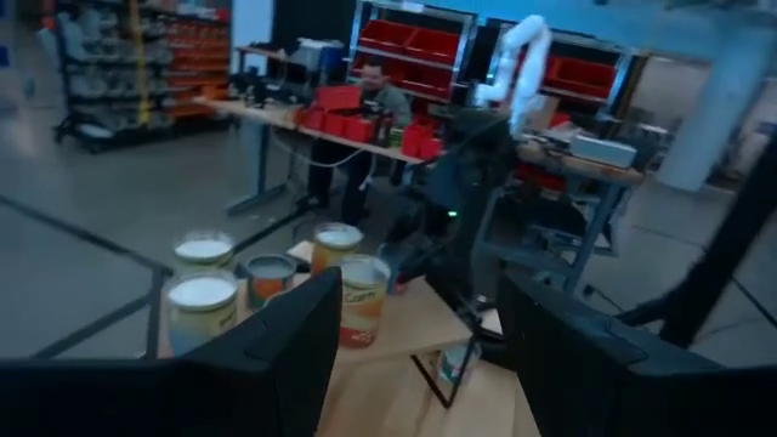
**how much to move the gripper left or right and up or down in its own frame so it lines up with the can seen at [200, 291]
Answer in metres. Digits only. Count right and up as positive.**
(-0.20, -0.15)

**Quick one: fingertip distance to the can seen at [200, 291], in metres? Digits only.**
0.35

